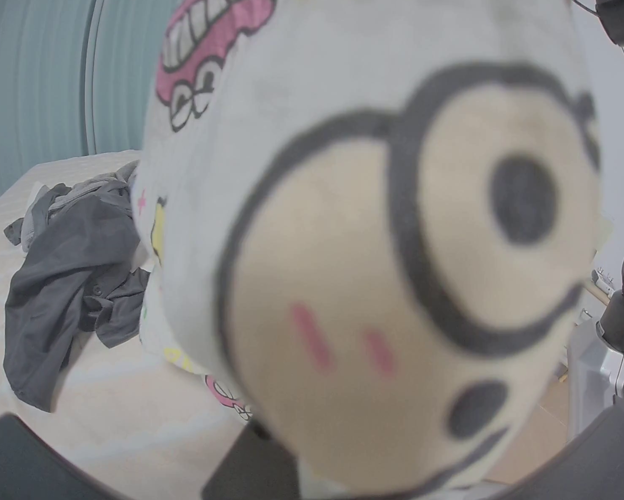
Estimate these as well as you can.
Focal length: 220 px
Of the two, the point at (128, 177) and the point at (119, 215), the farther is the point at (128, 177).
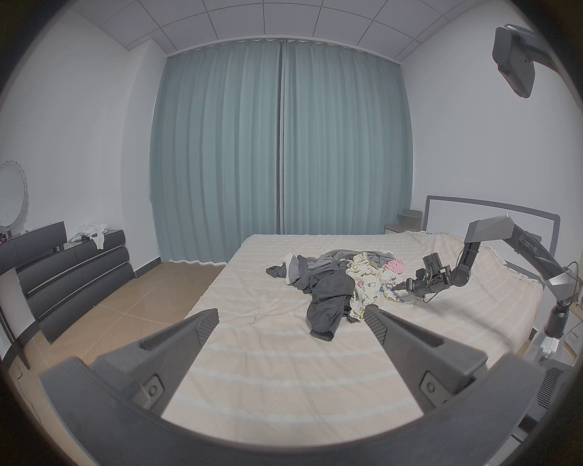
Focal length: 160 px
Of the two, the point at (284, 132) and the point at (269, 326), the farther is the point at (284, 132).
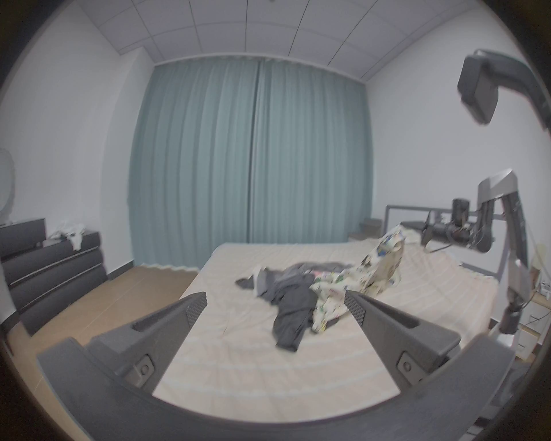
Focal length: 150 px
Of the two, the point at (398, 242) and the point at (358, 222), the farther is the point at (358, 222).
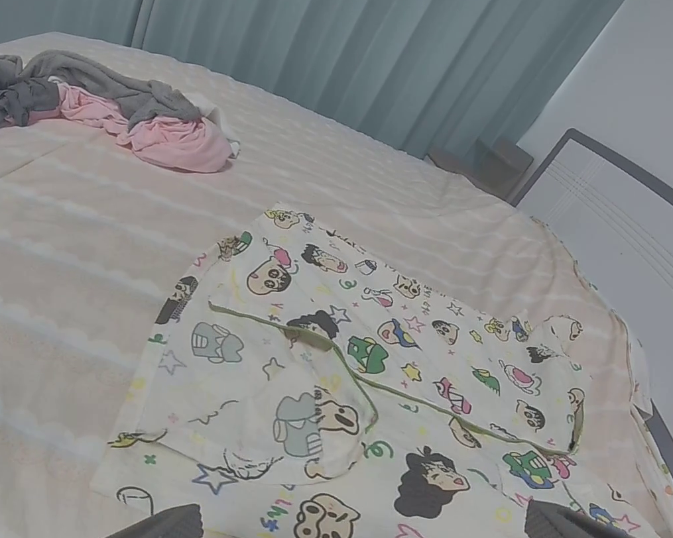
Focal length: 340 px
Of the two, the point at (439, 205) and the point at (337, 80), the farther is the point at (337, 80).
